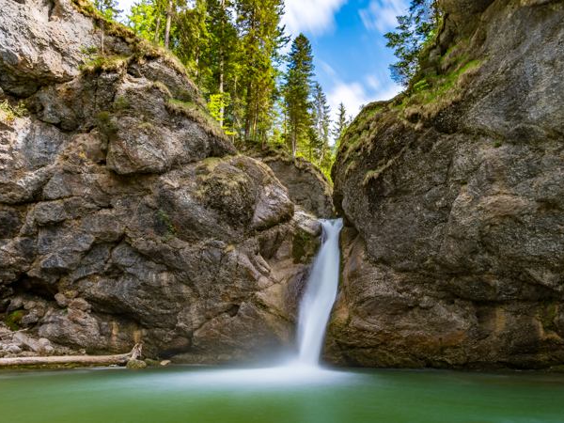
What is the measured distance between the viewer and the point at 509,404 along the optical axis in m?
7.85

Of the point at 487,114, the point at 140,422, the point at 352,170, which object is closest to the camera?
the point at 140,422

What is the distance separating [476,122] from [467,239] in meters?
3.02

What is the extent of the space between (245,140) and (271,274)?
46.6 feet

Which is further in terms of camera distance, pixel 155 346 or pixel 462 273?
pixel 155 346

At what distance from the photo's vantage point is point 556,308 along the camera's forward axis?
426 inches

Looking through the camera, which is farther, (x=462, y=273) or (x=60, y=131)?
(x=60, y=131)

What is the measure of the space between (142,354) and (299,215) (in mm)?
7740

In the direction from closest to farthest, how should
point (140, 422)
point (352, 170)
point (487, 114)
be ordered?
point (140, 422)
point (487, 114)
point (352, 170)

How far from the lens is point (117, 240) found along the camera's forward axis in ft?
47.2

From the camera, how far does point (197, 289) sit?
14.0 meters

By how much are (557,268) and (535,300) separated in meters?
1.27

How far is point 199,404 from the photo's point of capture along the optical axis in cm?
775

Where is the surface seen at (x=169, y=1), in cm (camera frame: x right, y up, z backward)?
(-516, 965, -1930)

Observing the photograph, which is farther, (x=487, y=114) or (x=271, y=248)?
(x=271, y=248)

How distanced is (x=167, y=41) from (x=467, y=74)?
13.3 metres

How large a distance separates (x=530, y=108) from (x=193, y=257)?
10.6m

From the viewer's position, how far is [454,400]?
8.23 metres

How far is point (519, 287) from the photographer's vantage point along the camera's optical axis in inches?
434

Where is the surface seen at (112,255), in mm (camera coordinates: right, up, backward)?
(-5786, -1491, -14331)

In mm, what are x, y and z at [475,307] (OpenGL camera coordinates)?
(5436, -2712, -11848)

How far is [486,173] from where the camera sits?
10.6m

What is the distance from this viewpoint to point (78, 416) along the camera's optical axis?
6875 mm
